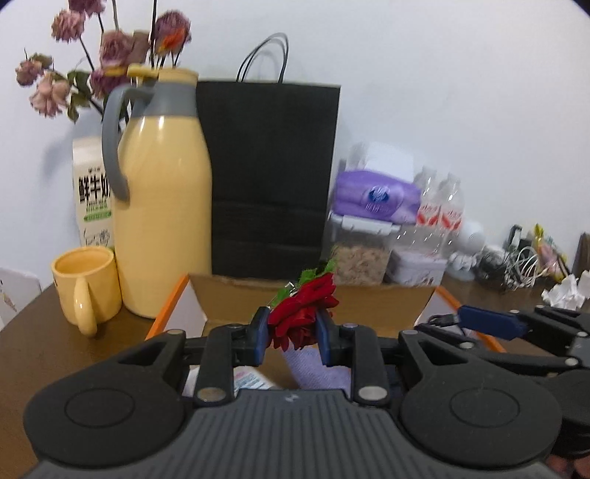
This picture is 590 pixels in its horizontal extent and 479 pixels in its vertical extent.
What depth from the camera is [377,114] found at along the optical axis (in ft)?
1.572

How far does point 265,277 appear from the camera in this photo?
46.0 centimetres

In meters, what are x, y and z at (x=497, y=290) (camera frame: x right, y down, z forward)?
(0.464, 0.101, 0.493)

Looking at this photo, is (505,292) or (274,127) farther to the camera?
(505,292)

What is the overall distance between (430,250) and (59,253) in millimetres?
912

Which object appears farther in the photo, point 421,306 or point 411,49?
point 411,49

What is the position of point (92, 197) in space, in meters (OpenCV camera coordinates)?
(-0.311, -0.076, 0.340)

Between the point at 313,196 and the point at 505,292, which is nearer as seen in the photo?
the point at 313,196

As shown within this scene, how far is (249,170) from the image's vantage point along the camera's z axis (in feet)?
1.347

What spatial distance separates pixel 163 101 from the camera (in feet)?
0.836

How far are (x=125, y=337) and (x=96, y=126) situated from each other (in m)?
0.480

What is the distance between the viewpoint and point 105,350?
0.244 metres

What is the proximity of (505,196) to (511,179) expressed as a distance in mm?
49

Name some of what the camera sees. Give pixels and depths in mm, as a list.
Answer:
- open cardboard box [375,302]: 332 mm

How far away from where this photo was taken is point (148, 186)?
0.861 feet

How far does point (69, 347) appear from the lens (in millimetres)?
229

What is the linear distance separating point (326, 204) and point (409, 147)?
24.4 centimetres

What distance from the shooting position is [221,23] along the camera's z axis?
0.397 meters
